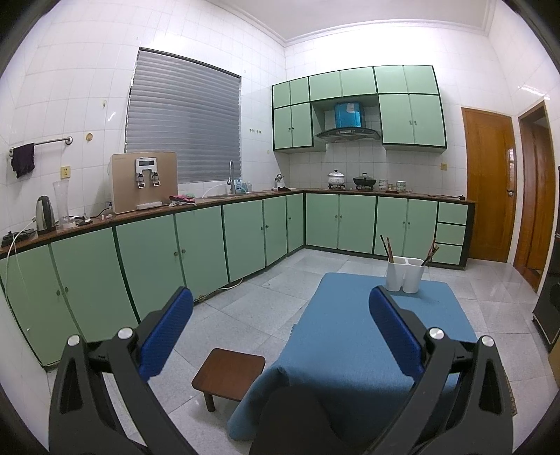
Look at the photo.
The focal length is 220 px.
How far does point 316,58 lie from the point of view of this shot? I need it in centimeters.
268.6 cm
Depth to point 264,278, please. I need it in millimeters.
2048 mm
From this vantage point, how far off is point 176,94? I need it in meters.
1.619 m
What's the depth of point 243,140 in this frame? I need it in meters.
2.504 m
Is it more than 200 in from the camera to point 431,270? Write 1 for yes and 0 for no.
0
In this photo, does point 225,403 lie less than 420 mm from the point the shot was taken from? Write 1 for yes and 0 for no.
0
